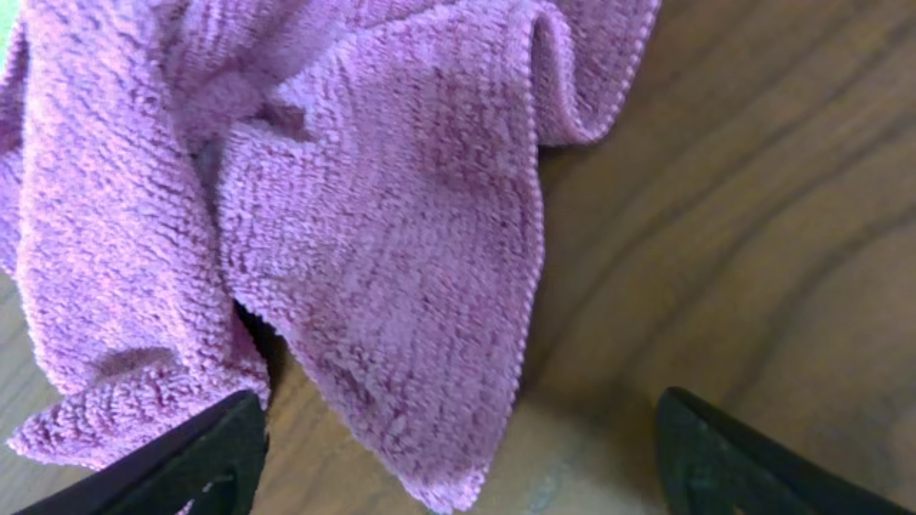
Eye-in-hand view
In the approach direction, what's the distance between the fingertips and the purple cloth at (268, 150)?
Something like 4.6 centimetres.
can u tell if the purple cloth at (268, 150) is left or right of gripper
Easy: left.
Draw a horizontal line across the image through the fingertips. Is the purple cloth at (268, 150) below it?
No.
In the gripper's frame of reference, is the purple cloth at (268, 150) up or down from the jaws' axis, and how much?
Shift 4.6 centimetres up.
